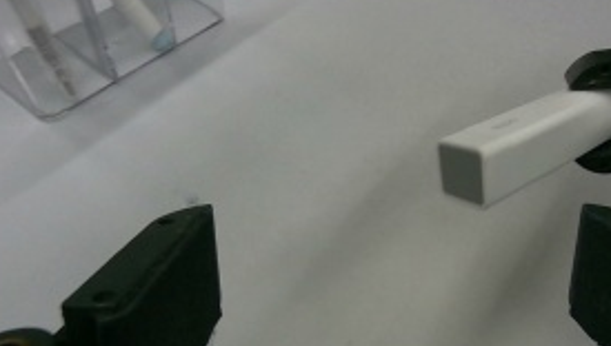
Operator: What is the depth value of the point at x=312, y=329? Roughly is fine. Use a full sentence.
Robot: From the lens, the point at x=312, y=329 is about 20 cm away.
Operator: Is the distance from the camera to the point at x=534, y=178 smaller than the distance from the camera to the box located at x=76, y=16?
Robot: Yes
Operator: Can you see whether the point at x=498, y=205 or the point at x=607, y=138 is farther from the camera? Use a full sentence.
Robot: Out of the point at x=498, y=205 and the point at x=607, y=138, the one further from the camera is the point at x=498, y=205.
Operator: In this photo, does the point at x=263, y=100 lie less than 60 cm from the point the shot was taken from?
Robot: Yes
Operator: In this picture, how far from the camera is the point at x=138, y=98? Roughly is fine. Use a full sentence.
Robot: In this image, the depth of the point at x=138, y=98 is roughly 28 cm.
